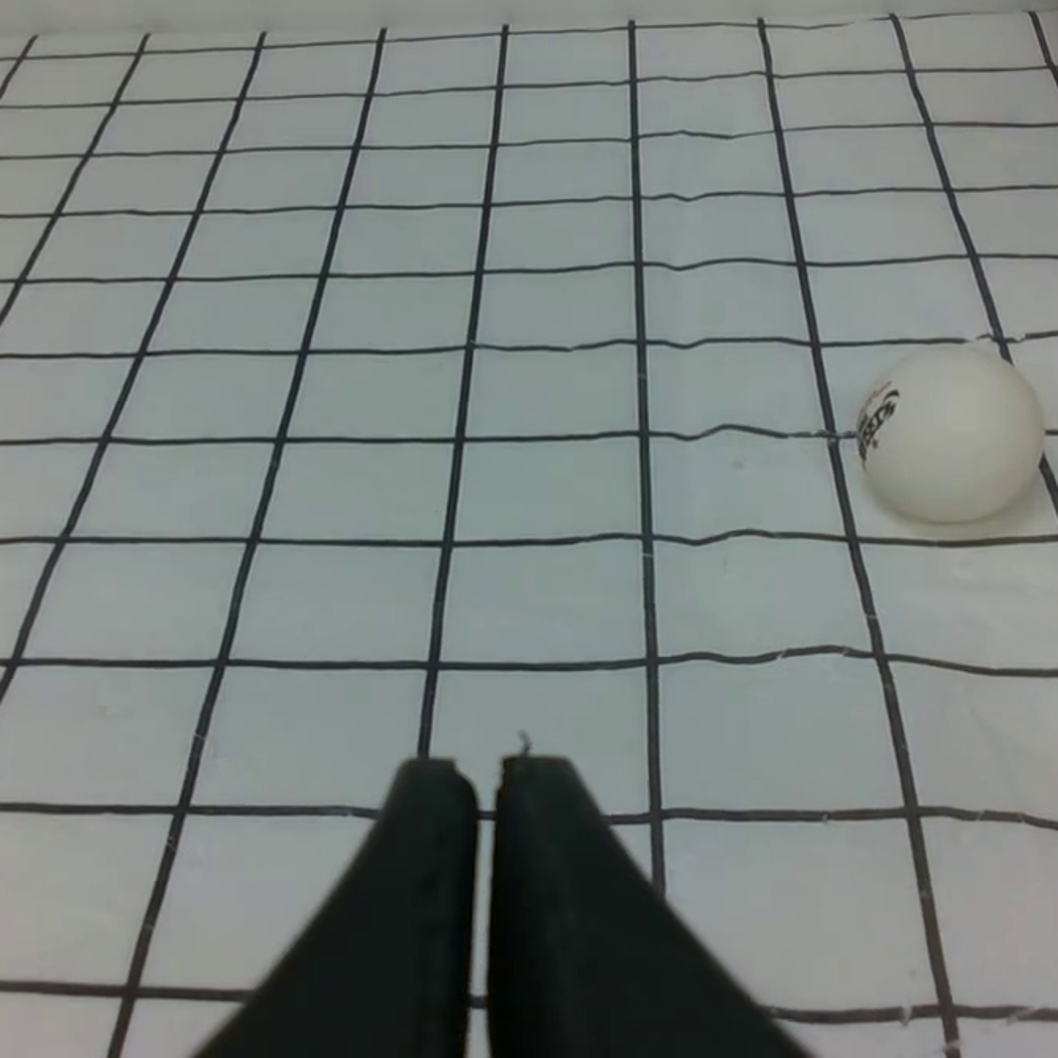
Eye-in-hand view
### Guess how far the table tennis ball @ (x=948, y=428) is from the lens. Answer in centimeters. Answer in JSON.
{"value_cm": 31.3}

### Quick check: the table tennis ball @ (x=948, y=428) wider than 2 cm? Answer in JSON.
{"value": true}

